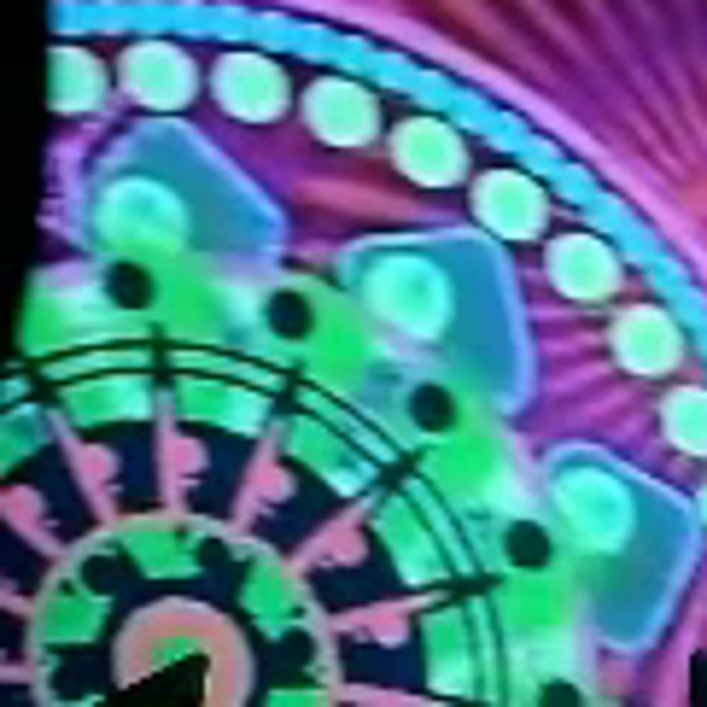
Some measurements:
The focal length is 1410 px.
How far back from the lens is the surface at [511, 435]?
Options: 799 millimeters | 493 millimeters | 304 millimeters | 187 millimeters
304 millimeters
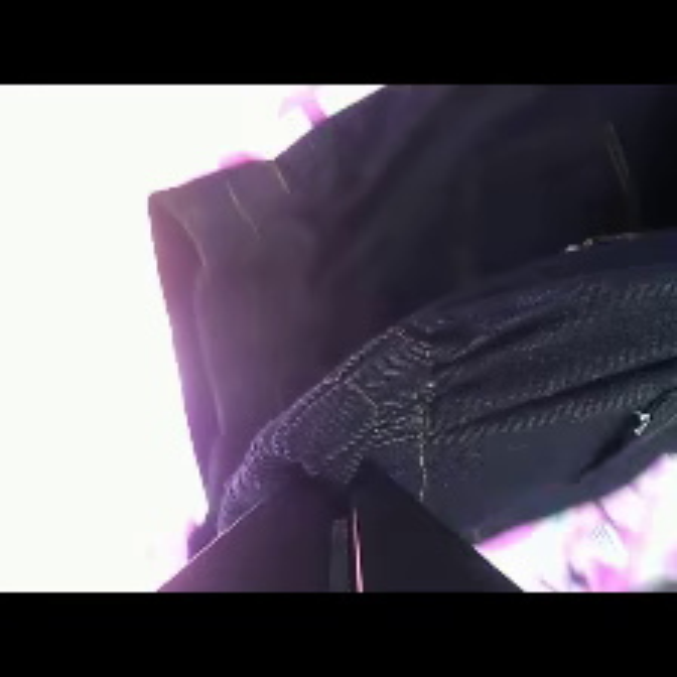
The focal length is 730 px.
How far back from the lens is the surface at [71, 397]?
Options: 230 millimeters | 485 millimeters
230 millimeters
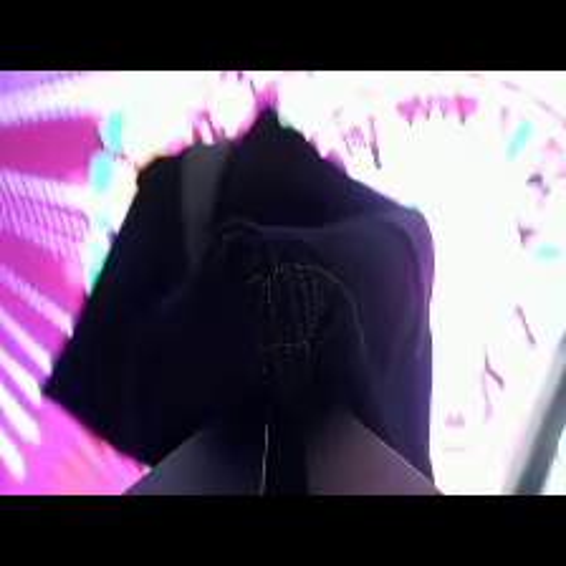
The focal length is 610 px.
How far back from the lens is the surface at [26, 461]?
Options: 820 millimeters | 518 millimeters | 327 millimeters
518 millimeters
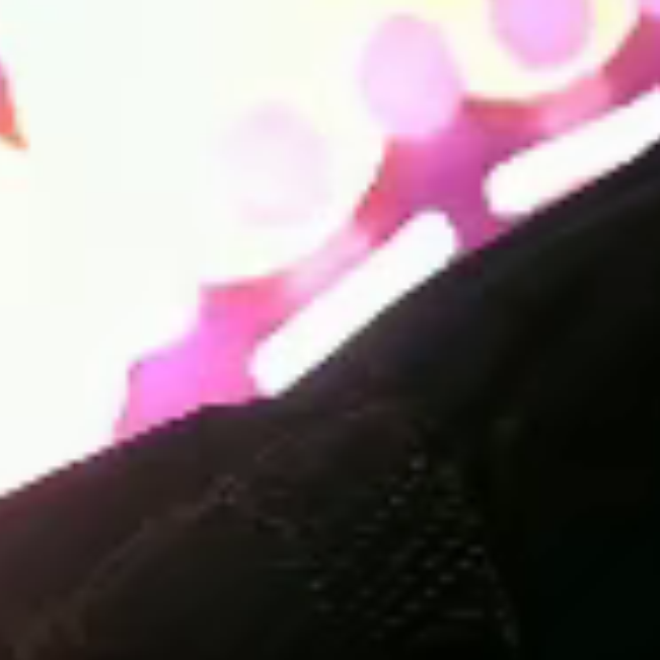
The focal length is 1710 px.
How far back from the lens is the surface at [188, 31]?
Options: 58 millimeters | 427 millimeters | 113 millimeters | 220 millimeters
220 millimeters
